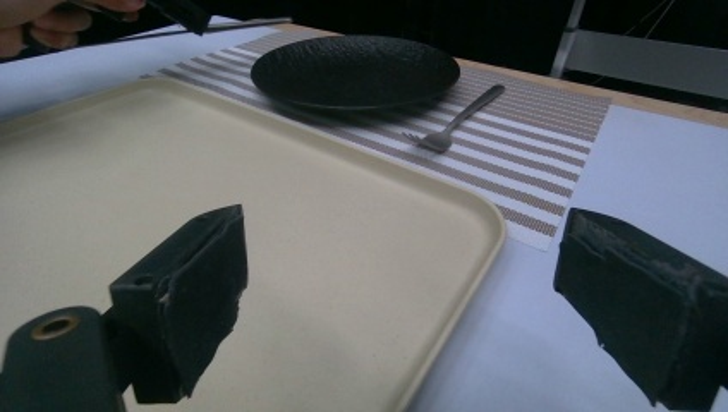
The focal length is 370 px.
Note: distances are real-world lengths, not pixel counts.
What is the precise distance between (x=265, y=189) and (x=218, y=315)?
18.1 cm

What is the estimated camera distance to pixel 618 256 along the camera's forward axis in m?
0.073

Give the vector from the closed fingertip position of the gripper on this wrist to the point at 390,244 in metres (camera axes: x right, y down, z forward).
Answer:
(0.007, 0.016, 0.099)

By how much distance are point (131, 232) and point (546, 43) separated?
6.095 feet

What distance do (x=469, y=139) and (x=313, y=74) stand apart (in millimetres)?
186

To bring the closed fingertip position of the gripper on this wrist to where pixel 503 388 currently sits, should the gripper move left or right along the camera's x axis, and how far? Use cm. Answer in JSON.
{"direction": "right", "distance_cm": 4.9}

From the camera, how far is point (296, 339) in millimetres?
167

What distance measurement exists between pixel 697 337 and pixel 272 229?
194 mm

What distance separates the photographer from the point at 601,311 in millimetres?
79

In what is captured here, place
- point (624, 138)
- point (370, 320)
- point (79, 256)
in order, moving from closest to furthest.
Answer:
point (370, 320), point (79, 256), point (624, 138)

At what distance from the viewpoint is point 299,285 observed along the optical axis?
189 mm

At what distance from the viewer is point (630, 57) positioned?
4.559ft

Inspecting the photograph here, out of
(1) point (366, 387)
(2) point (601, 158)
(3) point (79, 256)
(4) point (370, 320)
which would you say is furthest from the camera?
(2) point (601, 158)

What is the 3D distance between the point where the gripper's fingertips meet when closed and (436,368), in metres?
0.081

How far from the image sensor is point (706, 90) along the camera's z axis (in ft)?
4.320

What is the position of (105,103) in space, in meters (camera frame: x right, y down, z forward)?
(-0.243, -0.096, 0.349)

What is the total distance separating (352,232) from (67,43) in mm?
316

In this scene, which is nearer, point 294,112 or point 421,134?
point 421,134

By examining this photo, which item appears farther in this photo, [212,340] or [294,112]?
[294,112]

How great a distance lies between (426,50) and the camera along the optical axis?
1.369 feet

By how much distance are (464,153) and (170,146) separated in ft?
0.755

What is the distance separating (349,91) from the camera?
361 mm

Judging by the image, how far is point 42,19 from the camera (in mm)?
300

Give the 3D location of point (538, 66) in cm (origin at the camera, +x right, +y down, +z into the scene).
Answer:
(82.4, -65.7, 174.9)

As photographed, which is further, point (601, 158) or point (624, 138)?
point (624, 138)

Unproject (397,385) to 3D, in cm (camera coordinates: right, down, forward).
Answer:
(1.4, 7.3, 15.0)

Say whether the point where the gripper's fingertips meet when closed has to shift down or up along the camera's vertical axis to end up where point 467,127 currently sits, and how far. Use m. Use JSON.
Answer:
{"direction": "up", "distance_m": 0.074}
